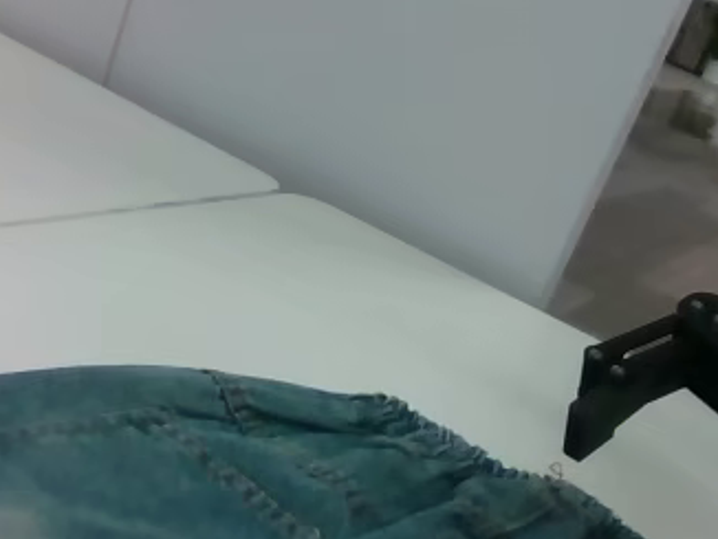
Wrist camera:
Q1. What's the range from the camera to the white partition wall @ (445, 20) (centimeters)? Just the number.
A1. 89.9

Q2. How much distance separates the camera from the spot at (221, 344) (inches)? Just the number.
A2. 24.4

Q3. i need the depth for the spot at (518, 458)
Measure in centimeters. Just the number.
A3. 62.5

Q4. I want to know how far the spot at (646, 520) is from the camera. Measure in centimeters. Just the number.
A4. 61.1

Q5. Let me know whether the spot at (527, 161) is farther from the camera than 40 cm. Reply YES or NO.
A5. YES

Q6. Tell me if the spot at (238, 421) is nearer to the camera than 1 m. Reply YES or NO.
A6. YES

